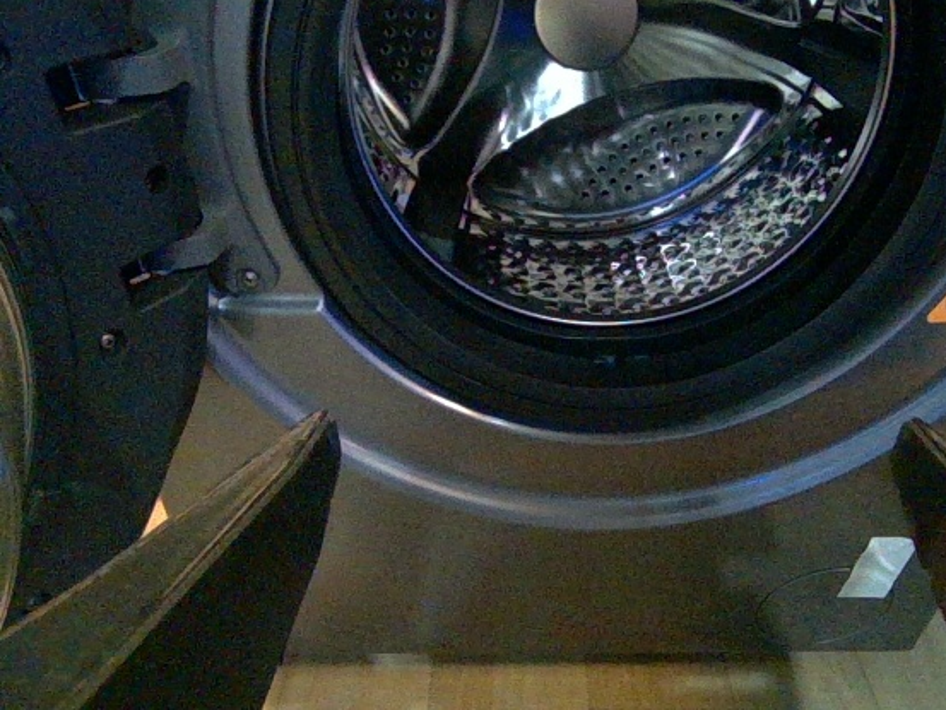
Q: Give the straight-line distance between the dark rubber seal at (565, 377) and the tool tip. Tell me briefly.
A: I'd put it at 353 millimetres.
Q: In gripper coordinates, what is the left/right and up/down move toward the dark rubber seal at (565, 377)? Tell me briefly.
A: You'd move 4 millimetres to the right and 196 millimetres down.
